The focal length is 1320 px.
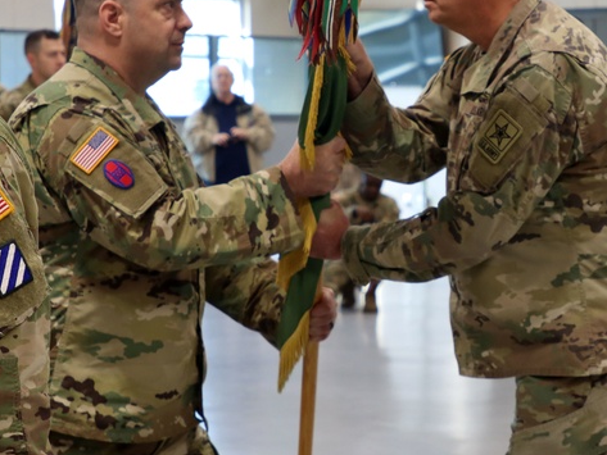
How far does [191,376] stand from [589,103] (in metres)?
1.00

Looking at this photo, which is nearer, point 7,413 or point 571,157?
point 7,413

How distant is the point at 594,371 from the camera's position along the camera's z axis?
274cm

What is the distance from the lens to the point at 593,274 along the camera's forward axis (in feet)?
9.12

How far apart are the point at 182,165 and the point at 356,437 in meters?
2.83

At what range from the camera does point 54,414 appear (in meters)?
2.59

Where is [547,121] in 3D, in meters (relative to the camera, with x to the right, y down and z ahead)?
(0.50, -0.22, 2.68)

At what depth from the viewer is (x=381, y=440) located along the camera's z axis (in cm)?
540

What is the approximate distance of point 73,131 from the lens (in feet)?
8.49

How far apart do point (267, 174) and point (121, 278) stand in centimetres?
36

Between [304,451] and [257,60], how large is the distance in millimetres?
10084

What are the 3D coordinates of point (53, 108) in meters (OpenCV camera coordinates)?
(-0.50, -0.24, 2.65)

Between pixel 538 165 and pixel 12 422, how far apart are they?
52.4 inches

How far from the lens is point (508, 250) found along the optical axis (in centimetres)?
281

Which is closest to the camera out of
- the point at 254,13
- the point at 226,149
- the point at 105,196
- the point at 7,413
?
the point at 7,413

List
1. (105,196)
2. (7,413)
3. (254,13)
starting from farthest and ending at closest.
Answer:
1. (254,13)
2. (105,196)
3. (7,413)

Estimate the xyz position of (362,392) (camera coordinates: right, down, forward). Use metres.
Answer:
(0.28, 0.78, 6.27)

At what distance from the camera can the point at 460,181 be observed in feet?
9.05

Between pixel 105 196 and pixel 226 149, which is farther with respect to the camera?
pixel 226 149

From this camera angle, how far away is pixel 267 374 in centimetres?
673

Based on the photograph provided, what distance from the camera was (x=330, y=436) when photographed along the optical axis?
5.46 m

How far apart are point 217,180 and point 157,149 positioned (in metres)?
7.76
